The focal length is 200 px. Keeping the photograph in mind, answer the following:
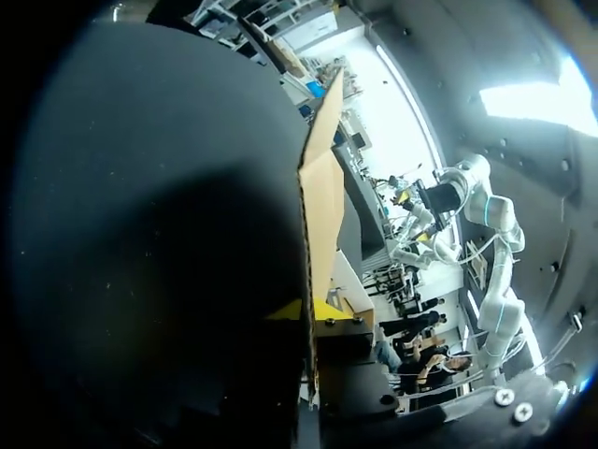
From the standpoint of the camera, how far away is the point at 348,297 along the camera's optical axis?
0.32 metres

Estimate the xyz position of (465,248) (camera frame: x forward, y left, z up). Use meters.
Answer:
(3.921, -4.151, -0.449)

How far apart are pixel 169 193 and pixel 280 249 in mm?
135

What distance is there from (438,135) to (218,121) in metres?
4.78

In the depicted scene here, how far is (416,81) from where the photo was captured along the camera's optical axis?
9.345 feet

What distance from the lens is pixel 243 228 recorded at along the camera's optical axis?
182mm

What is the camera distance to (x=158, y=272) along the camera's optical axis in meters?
0.10

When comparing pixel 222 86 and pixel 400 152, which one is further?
pixel 400 152

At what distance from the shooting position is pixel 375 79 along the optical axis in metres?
3.33

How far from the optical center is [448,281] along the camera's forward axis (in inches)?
177.31

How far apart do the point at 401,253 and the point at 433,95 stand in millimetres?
3777

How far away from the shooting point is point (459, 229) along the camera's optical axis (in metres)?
3.90

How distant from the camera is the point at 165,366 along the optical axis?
7.1 cm

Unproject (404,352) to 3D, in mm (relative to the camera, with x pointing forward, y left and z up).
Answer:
(2227, -1413, -1769)

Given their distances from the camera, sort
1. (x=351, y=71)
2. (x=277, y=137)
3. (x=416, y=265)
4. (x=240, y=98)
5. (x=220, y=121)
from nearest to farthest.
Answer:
(x=220, y=121)
(x=240, y=98)
(x=277, y=137)
(x=416, y=265)
(x=351, y=71)

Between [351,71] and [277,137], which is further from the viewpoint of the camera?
[351,71]

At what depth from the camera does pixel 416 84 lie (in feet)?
9.48

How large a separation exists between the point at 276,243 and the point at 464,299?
6.36 metres

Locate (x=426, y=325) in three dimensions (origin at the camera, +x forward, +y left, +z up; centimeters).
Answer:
(254.8, -197.0, -156.8)

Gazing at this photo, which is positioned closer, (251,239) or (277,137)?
(251,239)

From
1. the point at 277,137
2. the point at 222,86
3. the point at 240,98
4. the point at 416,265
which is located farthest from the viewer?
the point at 416,265

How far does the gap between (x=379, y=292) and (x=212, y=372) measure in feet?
7.41

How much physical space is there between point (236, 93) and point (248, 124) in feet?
0.27
